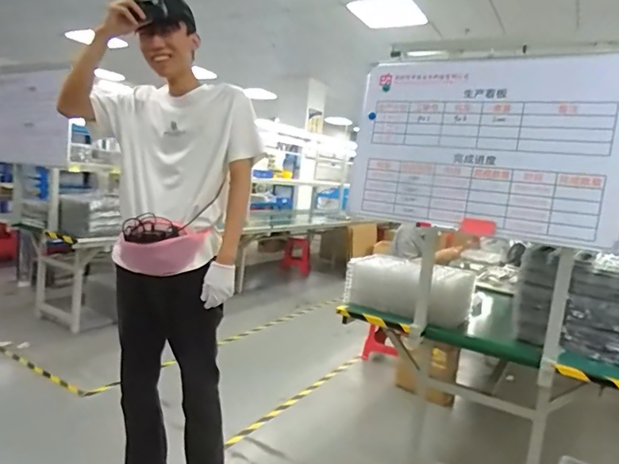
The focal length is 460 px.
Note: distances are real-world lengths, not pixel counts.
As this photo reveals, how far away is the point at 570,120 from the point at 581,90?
3.68 inches

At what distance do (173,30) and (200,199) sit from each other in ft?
1.662

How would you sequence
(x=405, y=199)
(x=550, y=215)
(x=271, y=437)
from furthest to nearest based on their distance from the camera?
(x=271, y=437) → (x=405, y=199) → (x=550, y=215)

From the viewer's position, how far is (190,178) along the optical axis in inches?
56.46

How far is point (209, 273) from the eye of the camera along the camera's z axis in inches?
54.98

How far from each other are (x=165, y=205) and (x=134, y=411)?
78.8 cm

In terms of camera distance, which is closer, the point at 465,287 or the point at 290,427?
the point at 465,287

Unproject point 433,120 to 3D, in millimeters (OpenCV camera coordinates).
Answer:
(436, -392, 1606)

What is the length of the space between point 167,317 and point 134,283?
16.3 cm

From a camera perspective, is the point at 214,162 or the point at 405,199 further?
the point at 405,199

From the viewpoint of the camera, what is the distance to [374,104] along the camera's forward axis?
172.2 cm

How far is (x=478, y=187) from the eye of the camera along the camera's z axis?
152.6cm

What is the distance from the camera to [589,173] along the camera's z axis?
1.376m

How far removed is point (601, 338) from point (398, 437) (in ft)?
3.312

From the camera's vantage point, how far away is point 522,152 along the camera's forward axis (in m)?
1.464

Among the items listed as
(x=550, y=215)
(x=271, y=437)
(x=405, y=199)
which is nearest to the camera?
(x=550, y=215)

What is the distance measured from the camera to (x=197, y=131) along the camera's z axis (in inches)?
56.40

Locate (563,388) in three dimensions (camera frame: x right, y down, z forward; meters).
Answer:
(0.922, 0.570, 1.661)

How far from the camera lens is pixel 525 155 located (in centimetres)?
146.1

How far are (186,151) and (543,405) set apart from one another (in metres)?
1.557

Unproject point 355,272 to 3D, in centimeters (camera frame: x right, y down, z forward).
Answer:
(19.2, 17.2, 192.1)

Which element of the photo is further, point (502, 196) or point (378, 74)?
point (378, 74)

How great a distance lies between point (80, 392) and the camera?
2475 mm
